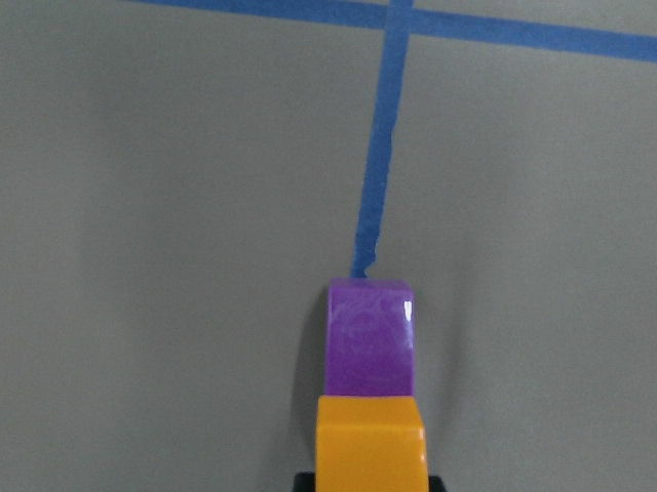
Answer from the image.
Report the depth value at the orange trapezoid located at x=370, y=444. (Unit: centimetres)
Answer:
13.1 cm
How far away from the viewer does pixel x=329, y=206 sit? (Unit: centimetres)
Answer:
19.6 cm
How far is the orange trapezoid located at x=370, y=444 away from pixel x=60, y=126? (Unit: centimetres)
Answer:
17.7 cm
